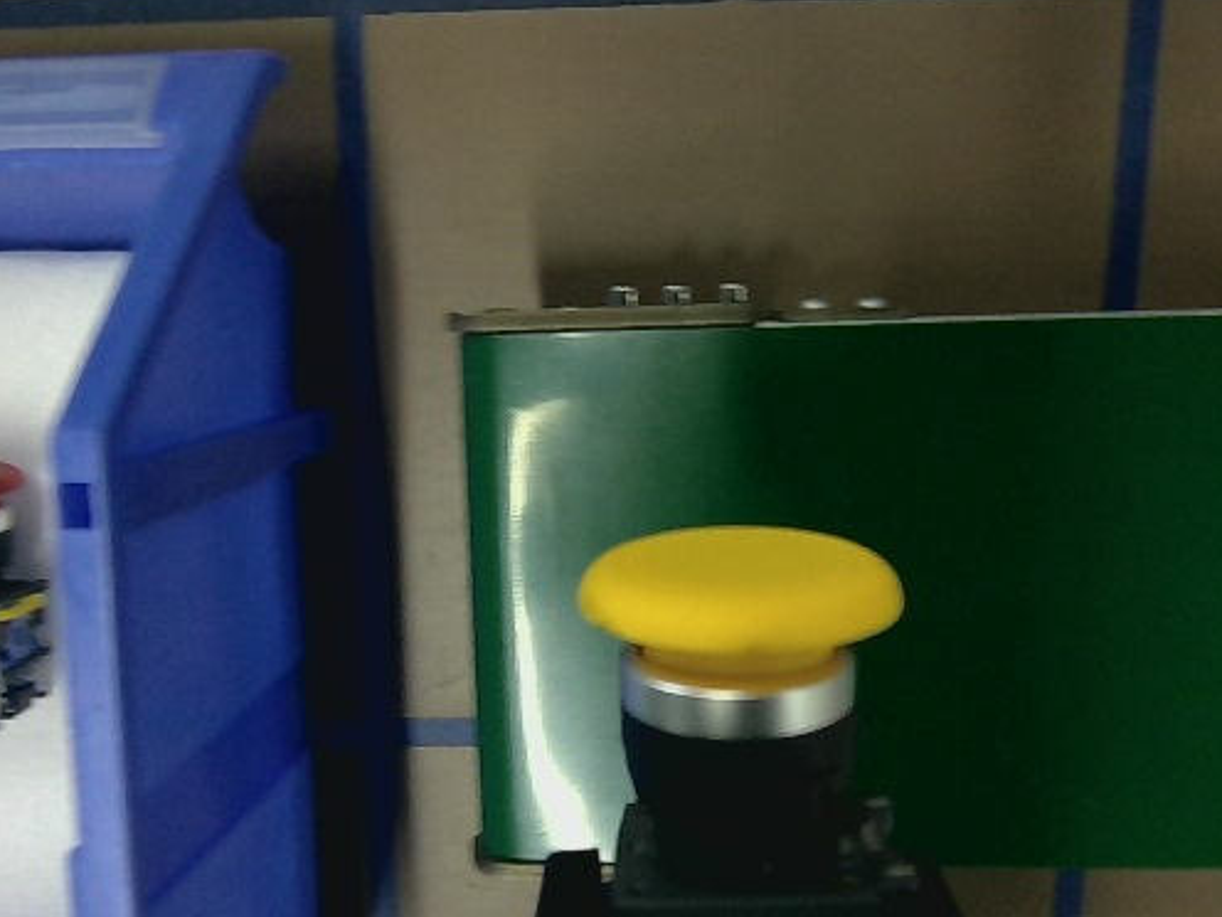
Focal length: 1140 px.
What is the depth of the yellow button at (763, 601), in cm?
14.8
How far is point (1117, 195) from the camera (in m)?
0.347
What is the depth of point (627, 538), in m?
0.307
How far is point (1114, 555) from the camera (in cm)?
30.0
